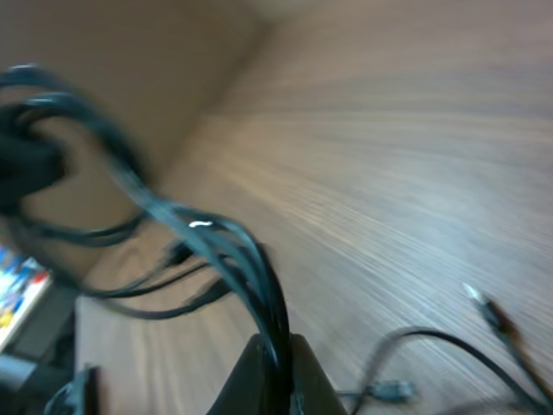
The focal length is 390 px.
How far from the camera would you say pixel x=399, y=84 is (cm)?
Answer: 40.7 cm
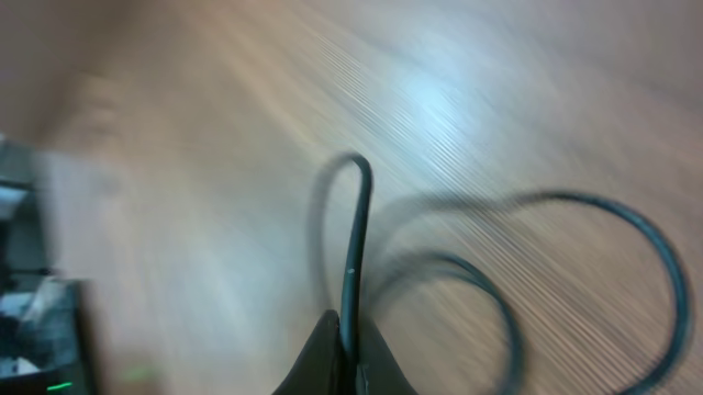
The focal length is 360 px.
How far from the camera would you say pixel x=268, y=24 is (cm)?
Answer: 33.9 cm
